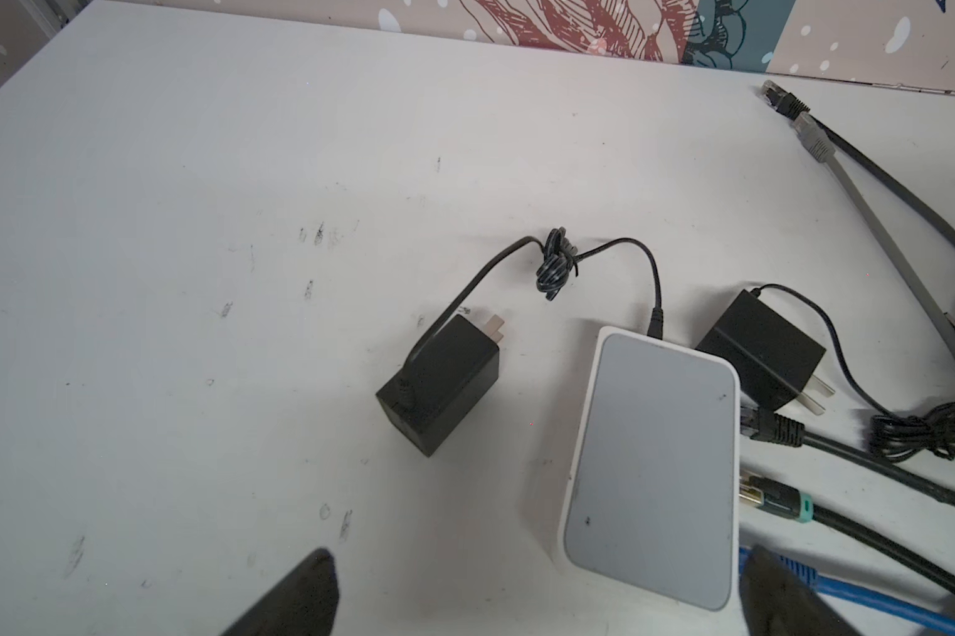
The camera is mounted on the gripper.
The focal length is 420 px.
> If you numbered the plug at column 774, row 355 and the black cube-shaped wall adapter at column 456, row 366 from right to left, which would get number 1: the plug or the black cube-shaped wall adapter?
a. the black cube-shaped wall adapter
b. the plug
b
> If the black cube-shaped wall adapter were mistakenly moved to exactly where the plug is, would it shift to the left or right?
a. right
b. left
a
